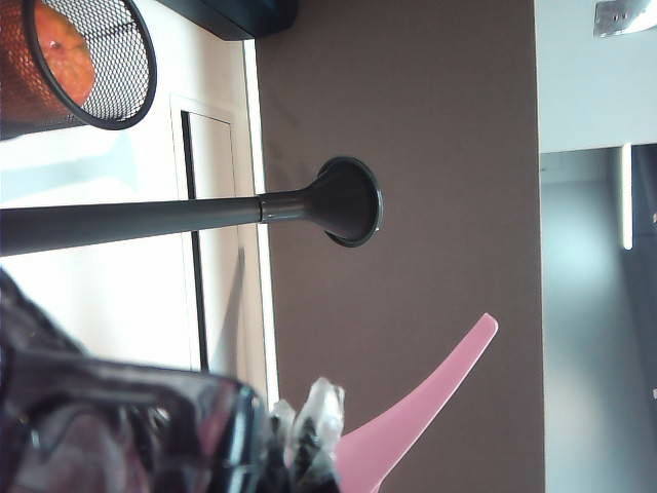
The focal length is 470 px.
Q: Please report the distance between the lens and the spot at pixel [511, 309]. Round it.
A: In camera coordinates, the spot at pixel [511, 309] has a depth of 0.50 meters.
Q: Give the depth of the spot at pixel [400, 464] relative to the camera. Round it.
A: The picture puts the spot at pixel [400, 464] at a depth of 0.57 meters.
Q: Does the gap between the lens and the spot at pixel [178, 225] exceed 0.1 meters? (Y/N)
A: Y
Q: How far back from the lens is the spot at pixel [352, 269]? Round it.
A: Seen from the camera, the spot at pixel [352, 269] lies at a depth of 0.57 meters.
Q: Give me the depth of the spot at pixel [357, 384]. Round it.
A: The spot at pixel [357, 384] appears at a camera distance of 0.58 meters.
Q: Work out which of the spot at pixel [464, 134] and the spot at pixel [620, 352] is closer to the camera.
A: Between the spot at pixel [464, 134] and the spot at pixel [620, 352], the one more in the foreground is the spot at pixel [464, 134].
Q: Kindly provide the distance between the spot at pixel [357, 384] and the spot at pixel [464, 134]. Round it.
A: The distance separating the spot at pixel [357, 384] and the spot at pixel [464, 134] is roughly 0.32 meters.
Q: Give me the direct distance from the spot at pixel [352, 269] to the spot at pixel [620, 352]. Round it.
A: The segment joining the spot at pixel [352, 269] and the spot at pixel [620, 352] has a length of 3.91 meters.
